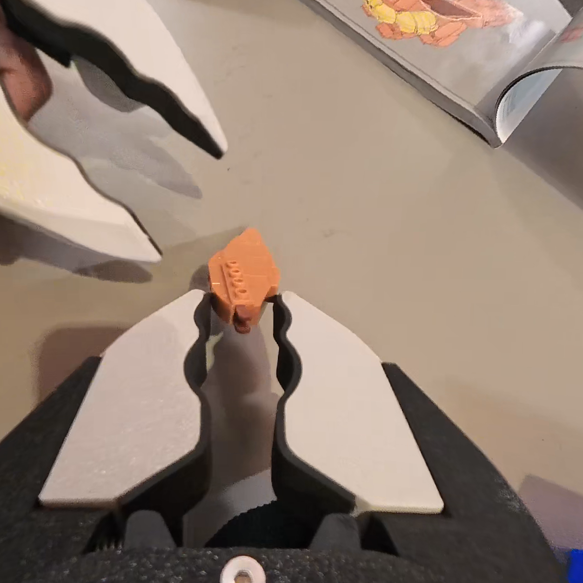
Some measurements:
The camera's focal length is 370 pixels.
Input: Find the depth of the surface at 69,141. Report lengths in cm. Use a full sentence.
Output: In camera coordinates, the surface at 69,141 has a depth of 19.4 cm.
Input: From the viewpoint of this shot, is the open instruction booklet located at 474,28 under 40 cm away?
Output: yes
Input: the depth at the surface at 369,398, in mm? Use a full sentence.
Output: The depth of the surface at 369,398 is 86 mm.
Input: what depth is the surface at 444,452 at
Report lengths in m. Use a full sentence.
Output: The depth of the surface at 444,452 is 0.075 m.
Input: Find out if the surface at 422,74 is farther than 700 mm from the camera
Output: no
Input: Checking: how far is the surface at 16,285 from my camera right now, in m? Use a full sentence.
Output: The camera is separated from the surface at 16,285 by 0.159 m.
